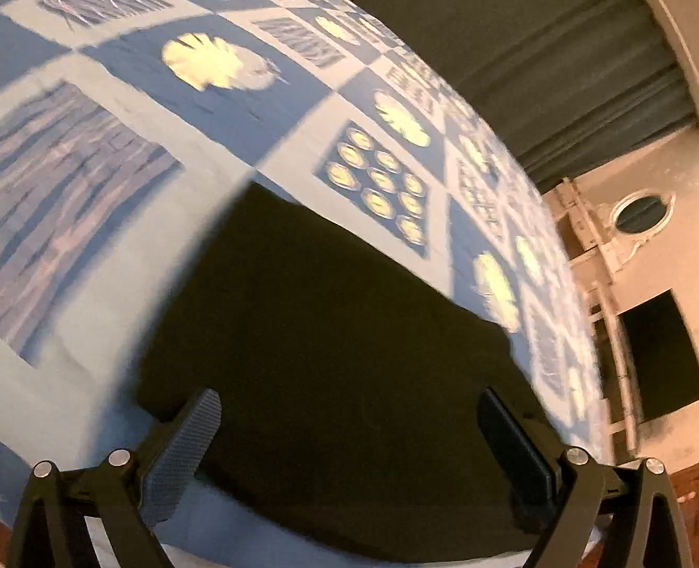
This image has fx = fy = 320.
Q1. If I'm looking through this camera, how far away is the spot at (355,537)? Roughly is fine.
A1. Looks like 0.14 metres.

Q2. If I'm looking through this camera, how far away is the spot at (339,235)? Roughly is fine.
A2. Looks like 0.22 metres.

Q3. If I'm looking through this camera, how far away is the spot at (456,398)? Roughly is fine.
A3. Looks like 0.23 metres.

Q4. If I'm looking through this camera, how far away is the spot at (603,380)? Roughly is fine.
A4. Looks like 1.53 metres.

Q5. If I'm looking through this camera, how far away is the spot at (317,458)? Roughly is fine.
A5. Looks like 0.15 metres.

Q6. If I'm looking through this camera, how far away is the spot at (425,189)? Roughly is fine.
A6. Looks like 0.41 metres.

